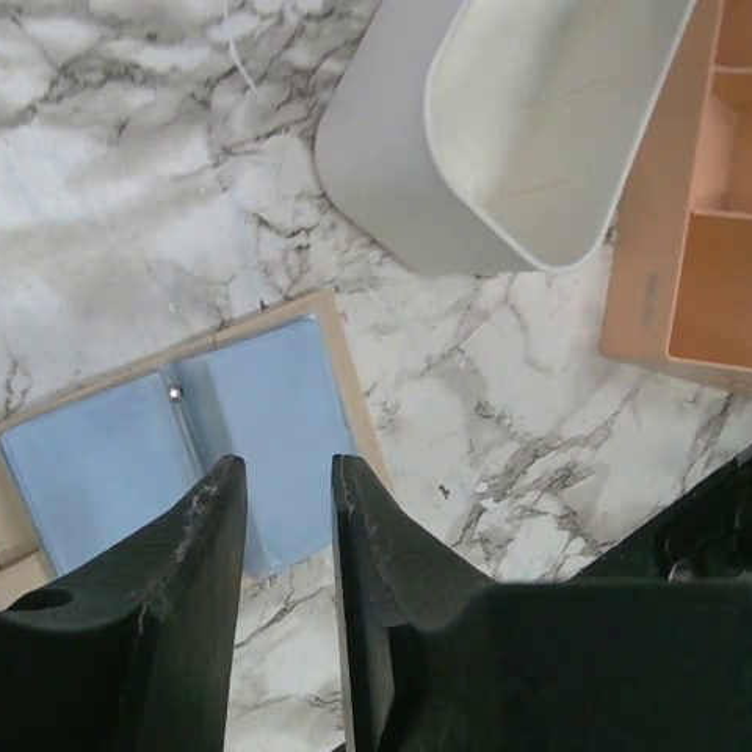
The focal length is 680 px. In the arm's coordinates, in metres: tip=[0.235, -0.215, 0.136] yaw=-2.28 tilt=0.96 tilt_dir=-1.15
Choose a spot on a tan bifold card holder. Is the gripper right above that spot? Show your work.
Tan bifold card holder: at (18, 567)
Where the gripper would land: (135, 423)
Gap right in the image ~ -0.040 m
Gap up in the image ~ -0.049 m
Image right, in the arm's axes = (cos(yaw), sin(yaw)) = (cos(-2.28), sin(-2.28)) = (-0.651, -0.759)
Image up, in the arm's axes = (-sin(yaw), cos(yaw)) = (0.759, -0.651)
Move = gap right * image right + gap up * image up = -0.040 * (-0.651, -0.759) + (-0.049) * (0.759, -0.651) = (-0.011, 0.062) m
Goal = tip + move = (0.235, -0.215) + (-0.011, 0.062) = (0.224, -0.153) m
Distance to move = sqrt((-0.011)**2 + 0.062**2) = 0.063 m
Lined up (within 0.02 m)? 0.063 >= 0.02, so no
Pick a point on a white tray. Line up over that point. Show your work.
White tray: at (483, 124)
Where the gripper would land: (135, 423)
Gap right in the image ~ 0.175 m
Gap up in the image ~ 0.140 m
Image right, in the arm's axes = (cos(yaw), sin(yaw)) = (cos(-2.28), sin(-2.28)) = (-0.651, -0.759)
Image up, in the arm's axes = (-sin(yaw), cos(yaw)) = (0.759, -0.651)
Move = gap right * image right + gap up * image up = 0.175 * (-0.651, -0.759) + 0.140 * (0.759, -0.651) = (-0.008, -0.224) m
Goal = tip + move = (0.235, -0.215) + (-0.008, -0.224) = (0.227, -0.439) m
Distance to move = sqrt((-0.008)**2 + (-0.224)**2) = 0.224 m
Lined up before moving (within 0.02 m)? 0.224 >= 0.02, so no
